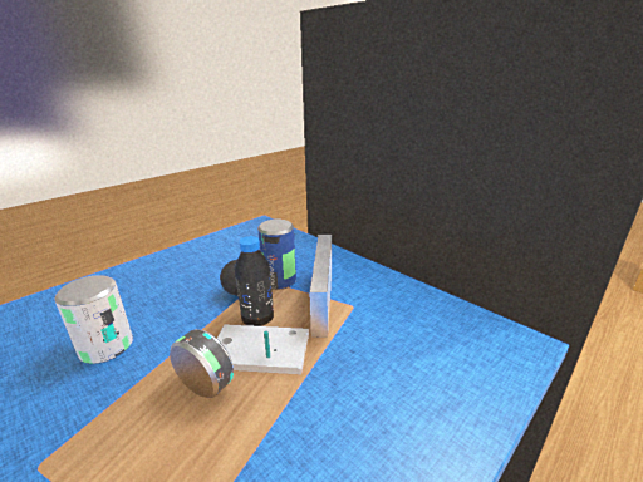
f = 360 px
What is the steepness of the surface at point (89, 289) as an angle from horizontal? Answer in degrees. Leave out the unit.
0
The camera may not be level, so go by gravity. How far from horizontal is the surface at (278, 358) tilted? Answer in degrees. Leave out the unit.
1
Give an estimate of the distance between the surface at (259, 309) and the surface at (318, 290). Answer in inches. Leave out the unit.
4.4
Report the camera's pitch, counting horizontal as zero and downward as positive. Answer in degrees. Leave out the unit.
26
